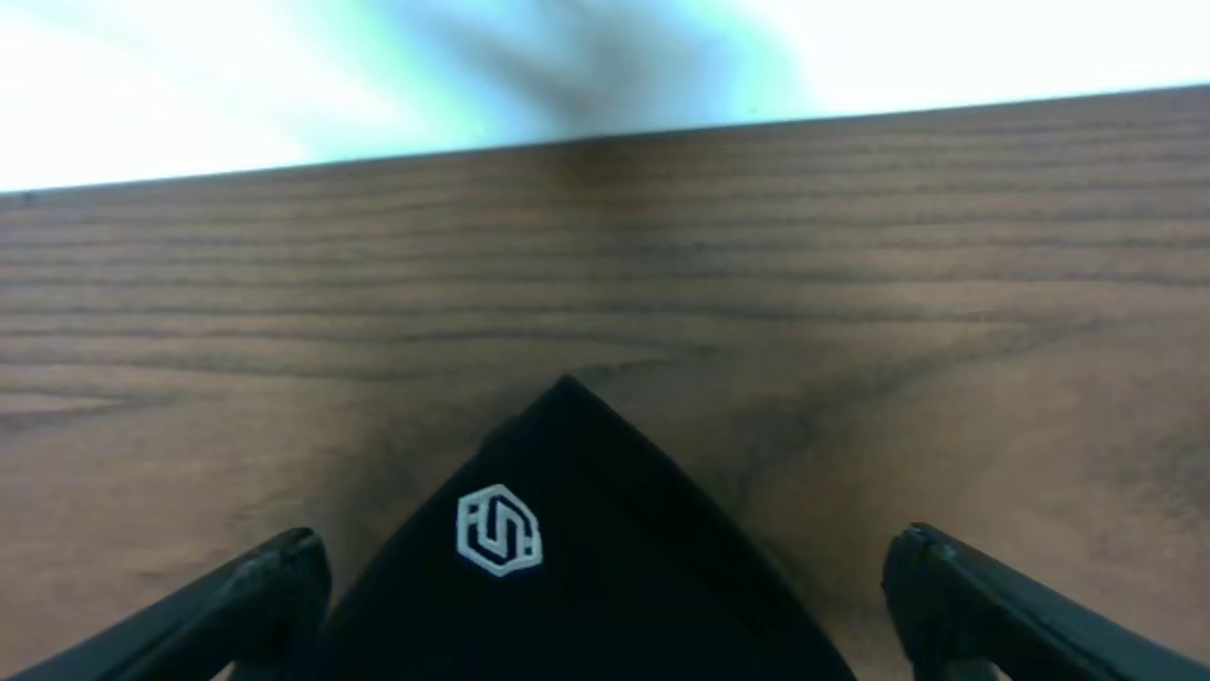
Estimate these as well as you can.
[request] need width of the logo at <498, 523>
Measure in millimetres.
[reply] 15 millimeters.
[request] From where this photo was taken, how far away is the logo at <498, 523>?
1) 119 millimeters
2) 70 millimeters
3) 202 millimeters
[reply] 1
